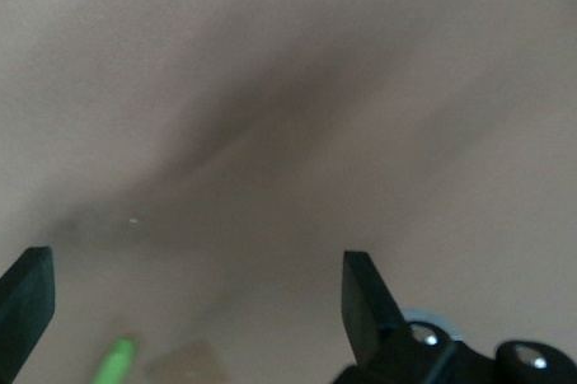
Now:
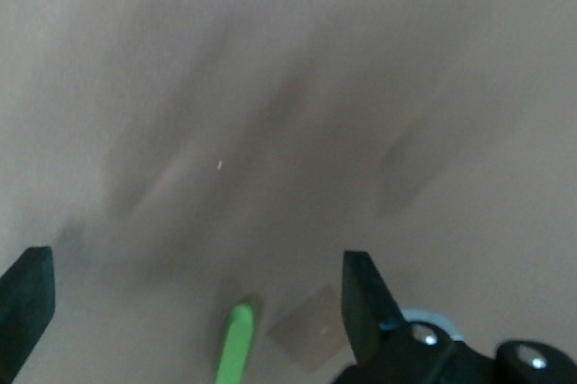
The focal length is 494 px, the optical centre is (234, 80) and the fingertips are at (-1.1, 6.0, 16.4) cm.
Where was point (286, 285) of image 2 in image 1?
[168, 326]
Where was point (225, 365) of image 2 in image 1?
out of view
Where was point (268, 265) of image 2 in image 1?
[155, 312]
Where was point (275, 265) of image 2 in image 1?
[161, 313]
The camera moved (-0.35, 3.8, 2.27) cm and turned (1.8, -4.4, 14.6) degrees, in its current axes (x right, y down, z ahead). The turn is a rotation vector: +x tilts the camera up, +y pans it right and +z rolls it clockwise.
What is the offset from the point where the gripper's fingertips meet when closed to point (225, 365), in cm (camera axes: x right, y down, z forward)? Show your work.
Match in image 1: out of view, so can't triangulate
Estimated depth ≈ 17.4 cm
Right of the camera = (x − centre x) × depth / focal length = (225 − 234) × 17.4 / 494 = -0.3 cm
Down from the camera = (y − centre y) × depth / focal length = (365 − 80) × 17.4 / 494 = 10.0 cm
From the fingertips = (right, down, depth) − fingertips = (-0.3, 10.0, 17.4) − (-1.1, 6.0, 16.4) = (0.8, 4.0, 1.0) cm
Is that point where the fingertips would close? no
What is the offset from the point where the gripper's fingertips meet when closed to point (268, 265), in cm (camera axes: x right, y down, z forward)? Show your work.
Match in image 1: (155, 312)
Lens distortion: small
Corrected for the turn = (155, 312) rotated by (-1.8, 4.4, -14.6) degrees = (256, 338)
Shift in y = 338 − 265 = 73 px
Pixels from centre = 338 − 80 = 258 px
Depth = (focal length × move down − pixels from centre × move ahead) / shift = (494 × 3.8 − 258 × 2.27) / 73 = (1877.2 − 585.66) / 73 = 1291.54 / 73 = 17.7 cm
Right of the camera = (x − centre x) × depth / focal length = (268 − 234) × 17.7 / 494 = 1.2 cm
Down from the camera = (y − centre y) × depth / focal length = (265 − 80) × 17.7 / 494 = 6.6 cm
From the fingertips = (right, down, depth) − fingertips = (1.2, 6.6, 17.7) − (-1.1, 6.0, 16.4) = (2.3, 0.6, 1.3) cm
Is that point where the fingertips would close? maybe
